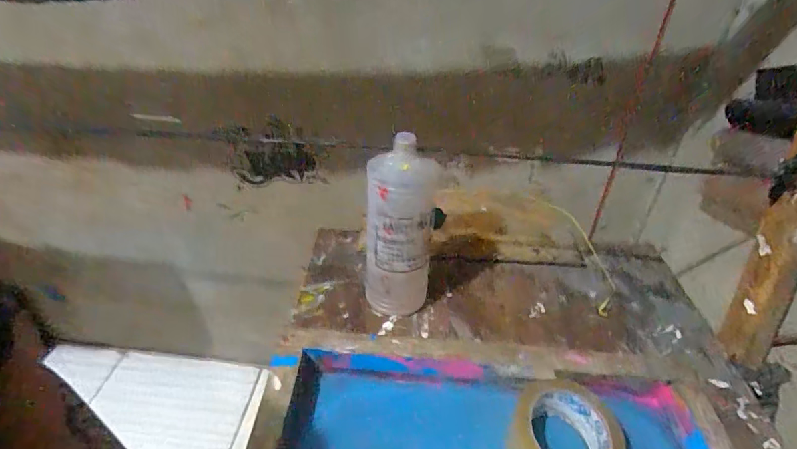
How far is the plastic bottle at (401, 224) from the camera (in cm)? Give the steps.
Edges: (402, 131), (401, 316)
Physical size ~ 22.8 cm
Size in the image = sqrt((402 - 401)**2 + (316 - 131)**2) = 185 px
Focal length ~ 450 px
Distance = focal length * physical size / size in the image = 450 * 22.8 / 185 = 55.5 cm
